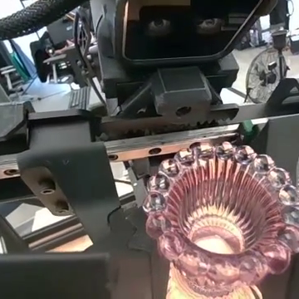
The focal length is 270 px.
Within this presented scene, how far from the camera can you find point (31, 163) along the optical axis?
96 millimetres

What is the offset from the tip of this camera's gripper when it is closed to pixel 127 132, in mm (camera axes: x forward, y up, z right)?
(14, 26, -33)

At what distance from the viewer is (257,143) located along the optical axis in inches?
4.79

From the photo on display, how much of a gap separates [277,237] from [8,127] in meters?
0.090

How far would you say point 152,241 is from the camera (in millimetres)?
64

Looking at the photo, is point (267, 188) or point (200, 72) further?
point (200, 72)

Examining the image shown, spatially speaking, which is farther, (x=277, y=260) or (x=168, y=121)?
(x=168, y=121)

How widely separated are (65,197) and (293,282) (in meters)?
0.080

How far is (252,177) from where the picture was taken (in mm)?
71

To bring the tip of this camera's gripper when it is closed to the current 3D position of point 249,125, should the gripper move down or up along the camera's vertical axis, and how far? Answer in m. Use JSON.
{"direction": "up", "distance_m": 0.031}

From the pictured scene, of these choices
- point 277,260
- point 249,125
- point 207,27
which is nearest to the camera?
point 277,260

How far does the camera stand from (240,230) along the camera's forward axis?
0.075m

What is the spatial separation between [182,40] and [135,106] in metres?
0.031

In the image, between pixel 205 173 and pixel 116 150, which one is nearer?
pixel 205 173

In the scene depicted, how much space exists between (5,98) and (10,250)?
2.523 metres

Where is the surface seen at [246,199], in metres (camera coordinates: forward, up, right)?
(0.073, -0.014, 0.027)

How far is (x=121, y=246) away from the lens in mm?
61

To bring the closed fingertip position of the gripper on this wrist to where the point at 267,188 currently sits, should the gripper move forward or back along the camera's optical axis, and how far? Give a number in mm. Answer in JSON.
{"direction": "back", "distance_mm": 39}

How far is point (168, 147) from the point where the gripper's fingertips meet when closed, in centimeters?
2.9

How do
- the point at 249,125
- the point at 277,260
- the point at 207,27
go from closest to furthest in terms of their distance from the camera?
1. the point at 277,260
2. the point at 207,27
3. the point at 249,125

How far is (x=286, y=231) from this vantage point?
6.4 centimetres

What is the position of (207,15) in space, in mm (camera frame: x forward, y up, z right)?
(93, 48, 21)

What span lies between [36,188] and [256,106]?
0.106 meters

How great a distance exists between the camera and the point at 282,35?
0.470 m

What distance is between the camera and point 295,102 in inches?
5.10

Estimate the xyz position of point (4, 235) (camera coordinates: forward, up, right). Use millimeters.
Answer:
(640, -192, -321)
